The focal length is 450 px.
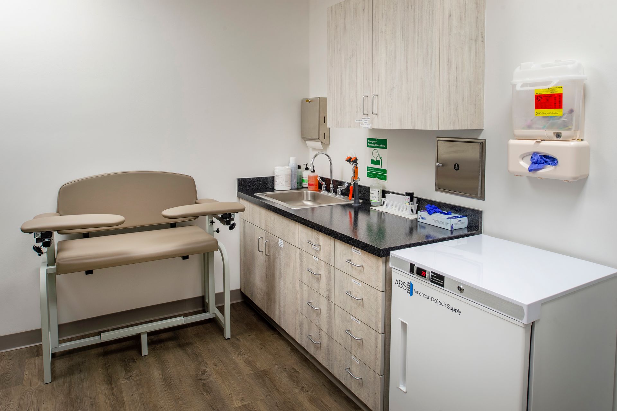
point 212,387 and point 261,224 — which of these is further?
point 261,224

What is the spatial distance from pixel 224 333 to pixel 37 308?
1.23 m

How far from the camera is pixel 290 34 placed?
3621mm

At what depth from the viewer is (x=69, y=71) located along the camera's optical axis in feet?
9.37

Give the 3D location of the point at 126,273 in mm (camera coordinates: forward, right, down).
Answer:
(3162, -1287, 482)

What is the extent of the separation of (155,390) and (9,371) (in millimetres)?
933

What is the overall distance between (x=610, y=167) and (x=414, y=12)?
1100 millimetres

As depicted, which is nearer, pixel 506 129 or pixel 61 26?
pixel 506 129

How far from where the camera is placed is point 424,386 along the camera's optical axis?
5.83 ft

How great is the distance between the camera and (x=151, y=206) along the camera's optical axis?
10.1ft

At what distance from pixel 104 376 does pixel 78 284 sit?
0.73m

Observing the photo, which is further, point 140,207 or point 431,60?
point 140,207

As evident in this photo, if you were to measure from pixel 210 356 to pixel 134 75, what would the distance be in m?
1.94

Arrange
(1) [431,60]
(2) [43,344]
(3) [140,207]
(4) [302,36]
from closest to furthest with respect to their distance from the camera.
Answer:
(1) [431,60], (2) [43,344], (3) [140,207], (4) [302,36]

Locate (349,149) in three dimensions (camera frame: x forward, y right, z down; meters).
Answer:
(3.29, 0.30, -0.41)

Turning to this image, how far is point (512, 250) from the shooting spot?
1.97 meters

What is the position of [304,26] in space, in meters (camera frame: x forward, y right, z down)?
(3.67, -0.04, -1.47)

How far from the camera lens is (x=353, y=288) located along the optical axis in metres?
2.19

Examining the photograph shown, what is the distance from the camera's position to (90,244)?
2684 mm

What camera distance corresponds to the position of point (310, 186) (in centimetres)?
357

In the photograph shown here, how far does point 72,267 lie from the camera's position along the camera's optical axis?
7.93ft

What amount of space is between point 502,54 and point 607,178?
739mm

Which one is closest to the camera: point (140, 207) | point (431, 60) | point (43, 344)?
point (431, 60)
